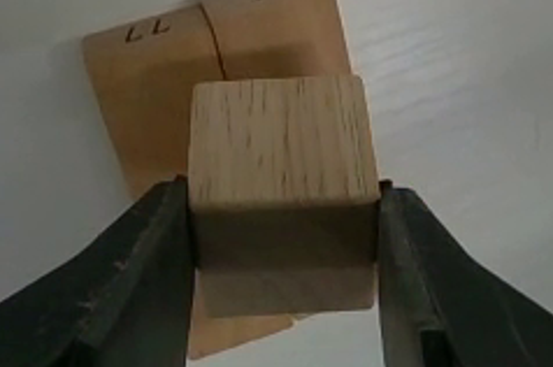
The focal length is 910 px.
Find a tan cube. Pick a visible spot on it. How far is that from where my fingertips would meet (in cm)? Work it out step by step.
Where the fingertips would meet: at (283, 203), depth: about 14.9 cm
Tan cube: at (282, 170), depth: about 13.8 cm
Forward = object depth - fingertip depth = 13.8 - 14.9 = -1.1 cm
Right of the fingertips: about 0.0 cm
Down from the fingertips: about -0.6 cm
Total distance = sqrt(forward^2 + right^2 + down^2) = sqrt((-1.1)^2 + 0.0^2 + (-0.6)^2) = 1.3 cm
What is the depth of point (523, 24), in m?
0.203
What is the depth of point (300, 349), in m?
0.223
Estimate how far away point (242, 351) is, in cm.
21.8
